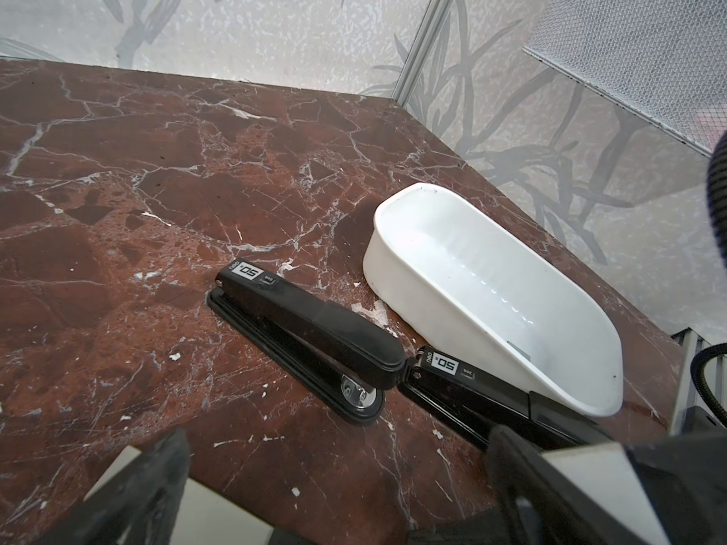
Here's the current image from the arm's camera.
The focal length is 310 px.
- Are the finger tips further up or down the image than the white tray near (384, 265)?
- Down.
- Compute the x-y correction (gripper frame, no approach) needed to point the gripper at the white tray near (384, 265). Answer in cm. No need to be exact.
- Right by 5 centimeters, then down by 3 centimeters.
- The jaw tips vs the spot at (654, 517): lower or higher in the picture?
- Higher.
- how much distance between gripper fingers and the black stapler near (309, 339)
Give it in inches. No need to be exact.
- 5 inches.
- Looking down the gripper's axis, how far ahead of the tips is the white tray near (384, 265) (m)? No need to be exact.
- 0.19 meters.
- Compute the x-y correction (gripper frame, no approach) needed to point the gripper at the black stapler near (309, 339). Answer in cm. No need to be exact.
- Left by 2 centimeters, then down by 5 centimeters.
